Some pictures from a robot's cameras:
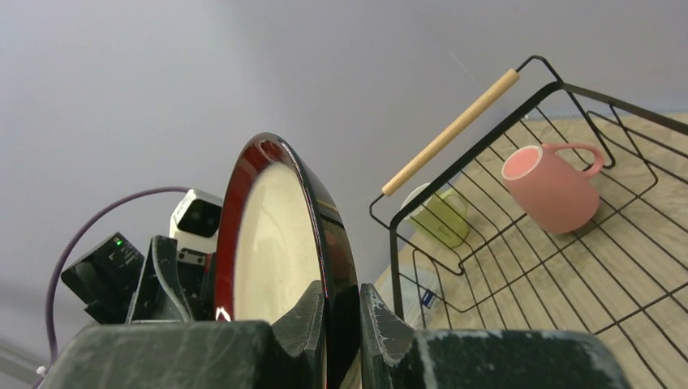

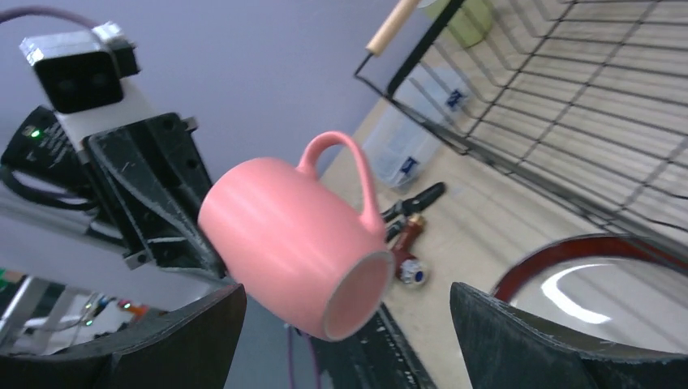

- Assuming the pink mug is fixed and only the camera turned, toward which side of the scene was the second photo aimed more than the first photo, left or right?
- Right.
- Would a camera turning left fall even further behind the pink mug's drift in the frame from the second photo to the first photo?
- Yes.
